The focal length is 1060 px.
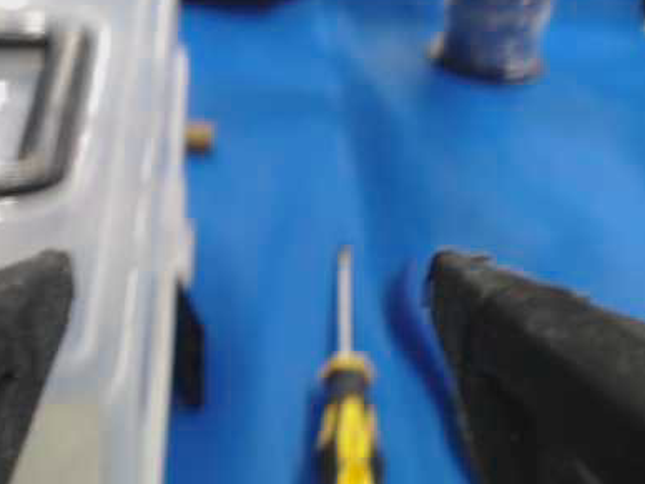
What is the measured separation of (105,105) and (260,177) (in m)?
0.23

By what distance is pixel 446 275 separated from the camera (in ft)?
0.51

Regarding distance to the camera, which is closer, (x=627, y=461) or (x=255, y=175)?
(x=627, y=461)

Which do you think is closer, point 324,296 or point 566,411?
point 566,411

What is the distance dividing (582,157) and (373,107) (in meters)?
0.13

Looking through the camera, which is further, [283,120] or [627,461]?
[283,120]

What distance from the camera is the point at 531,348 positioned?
0.12m

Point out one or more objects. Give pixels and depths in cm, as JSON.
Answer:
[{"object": "blue cloth", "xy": [590, 162], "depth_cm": 66.1}]

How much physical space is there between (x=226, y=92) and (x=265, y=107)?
29 mm

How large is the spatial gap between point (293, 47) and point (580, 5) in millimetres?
250

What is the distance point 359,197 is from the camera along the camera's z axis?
1.985ft

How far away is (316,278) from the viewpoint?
1.775ft

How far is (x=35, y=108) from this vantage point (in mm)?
369

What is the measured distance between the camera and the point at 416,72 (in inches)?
28.87

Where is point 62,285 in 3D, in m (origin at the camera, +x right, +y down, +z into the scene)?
(-0.040, 0.007, 0.160)

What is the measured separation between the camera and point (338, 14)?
79.6cm

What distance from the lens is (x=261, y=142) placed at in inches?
25.27

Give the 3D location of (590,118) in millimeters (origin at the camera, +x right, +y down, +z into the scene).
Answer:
(175, -80, 706)
